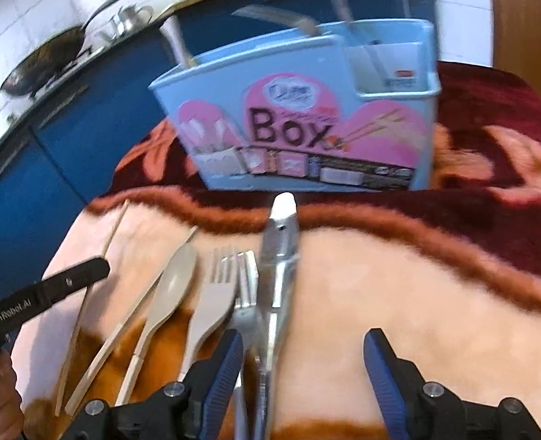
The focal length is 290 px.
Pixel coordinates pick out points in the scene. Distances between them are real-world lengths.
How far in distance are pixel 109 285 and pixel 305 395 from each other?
181 mm

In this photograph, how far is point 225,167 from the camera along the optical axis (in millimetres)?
220

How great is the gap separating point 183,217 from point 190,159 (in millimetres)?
106

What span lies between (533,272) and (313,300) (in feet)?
0.42

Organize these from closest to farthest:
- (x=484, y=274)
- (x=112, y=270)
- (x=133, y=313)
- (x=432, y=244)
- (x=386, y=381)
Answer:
1. (x=386, y=381)
2. (x=484, y=274)
3. (x=432, y=244)
4. (x=133, y=313)
5. (x=112, y=270)

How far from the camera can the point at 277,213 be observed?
0.18m

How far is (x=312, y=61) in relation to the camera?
0.13 meters

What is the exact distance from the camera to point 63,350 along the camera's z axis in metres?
0.18

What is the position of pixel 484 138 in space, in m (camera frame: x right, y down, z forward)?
(0.180, -0.079, 0.189)

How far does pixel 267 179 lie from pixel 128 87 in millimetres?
593

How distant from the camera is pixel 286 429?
101 mm

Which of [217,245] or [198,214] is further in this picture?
[198,214]

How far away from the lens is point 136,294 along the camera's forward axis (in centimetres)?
18.8

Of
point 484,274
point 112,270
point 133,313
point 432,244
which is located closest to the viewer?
point 484,274

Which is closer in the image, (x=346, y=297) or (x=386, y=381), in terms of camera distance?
(x=386, y=381)

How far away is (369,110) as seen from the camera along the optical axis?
5.72 inches

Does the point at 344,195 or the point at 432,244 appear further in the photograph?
the point at 344,195

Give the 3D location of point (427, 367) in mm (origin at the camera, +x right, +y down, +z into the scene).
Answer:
(68, 63, 99)

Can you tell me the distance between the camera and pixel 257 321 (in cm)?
14.0

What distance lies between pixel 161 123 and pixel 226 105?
31.7cm

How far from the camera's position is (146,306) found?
17.6 centimetres

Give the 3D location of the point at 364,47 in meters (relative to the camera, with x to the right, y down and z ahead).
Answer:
(0.060, -0.122, 0.164)

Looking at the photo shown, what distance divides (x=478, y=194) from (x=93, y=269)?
274mm
